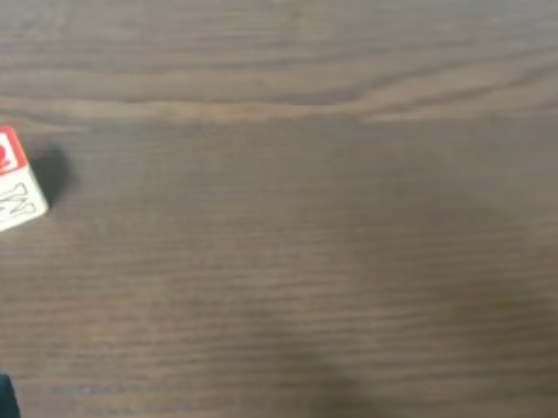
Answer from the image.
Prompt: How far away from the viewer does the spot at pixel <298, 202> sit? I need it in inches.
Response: The spot at pixel <298, 202> sits about 11.1 in away.

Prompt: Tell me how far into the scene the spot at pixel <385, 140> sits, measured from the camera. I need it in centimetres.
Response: The spot at pixel <385, 140> sits about 30.6 cm away.

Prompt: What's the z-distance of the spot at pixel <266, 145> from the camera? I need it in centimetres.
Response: 30.4 cm or so.

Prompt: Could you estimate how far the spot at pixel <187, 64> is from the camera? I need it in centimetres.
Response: Maybe 34.5 cm.

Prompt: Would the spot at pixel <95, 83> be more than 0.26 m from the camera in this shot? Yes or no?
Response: yes

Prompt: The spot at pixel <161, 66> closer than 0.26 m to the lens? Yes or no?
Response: no

